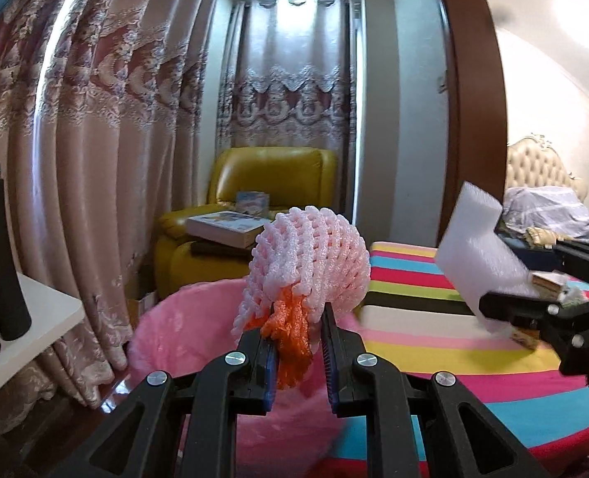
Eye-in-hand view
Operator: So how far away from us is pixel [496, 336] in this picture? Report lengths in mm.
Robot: 253mm.
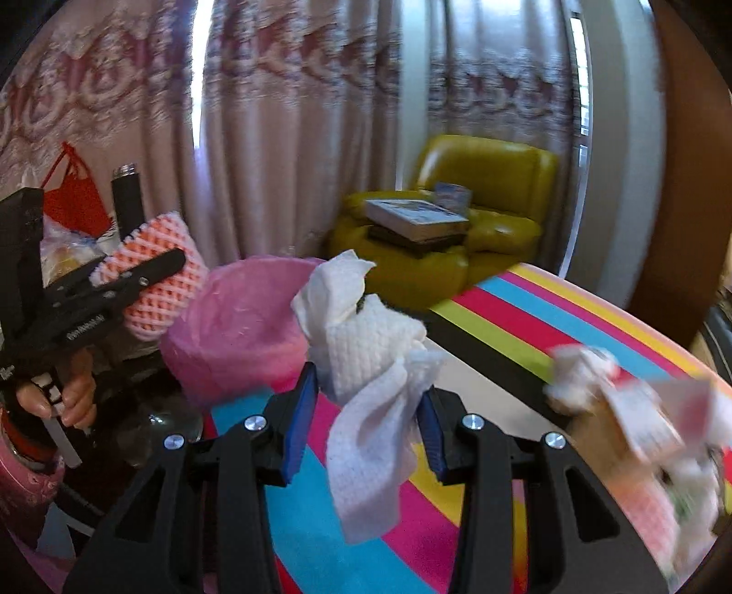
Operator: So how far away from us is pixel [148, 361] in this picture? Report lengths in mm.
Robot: 1065mm.
